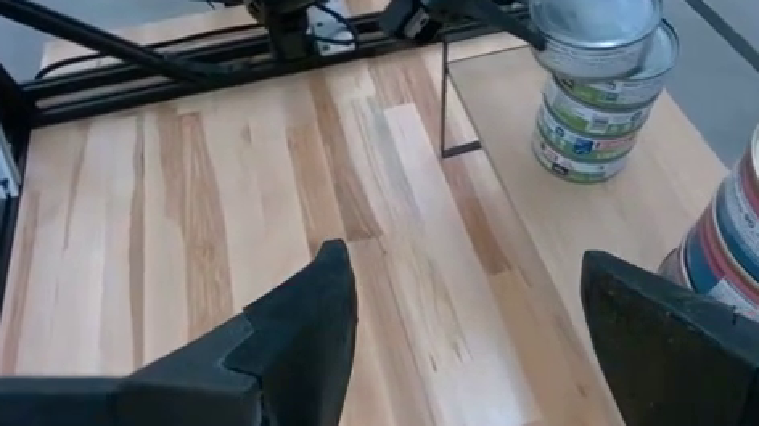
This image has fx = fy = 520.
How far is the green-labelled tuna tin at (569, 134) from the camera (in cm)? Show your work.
Real span ≈ 7.4 cm
Edge pixels: (538, 125), (627, 152)
Span in pixels = √((627 - 538)² + (152 - 125)²) = 93 px
Distance from the camera = focal length × real span / span in pixels = 520 × 7.4 / 93 = 41.4 cm
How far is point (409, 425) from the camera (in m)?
0.48
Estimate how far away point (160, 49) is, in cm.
76.3
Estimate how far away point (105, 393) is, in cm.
3.4
